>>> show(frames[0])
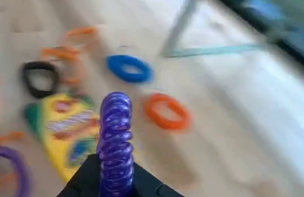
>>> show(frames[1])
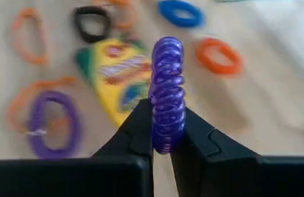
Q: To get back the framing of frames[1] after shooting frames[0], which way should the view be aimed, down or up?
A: down
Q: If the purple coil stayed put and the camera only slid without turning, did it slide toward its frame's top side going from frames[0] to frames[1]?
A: no
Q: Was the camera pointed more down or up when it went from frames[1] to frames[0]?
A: up
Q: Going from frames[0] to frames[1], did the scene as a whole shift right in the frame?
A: yes
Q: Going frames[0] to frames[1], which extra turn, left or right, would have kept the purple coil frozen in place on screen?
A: right
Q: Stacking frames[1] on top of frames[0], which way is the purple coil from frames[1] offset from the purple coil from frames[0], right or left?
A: right
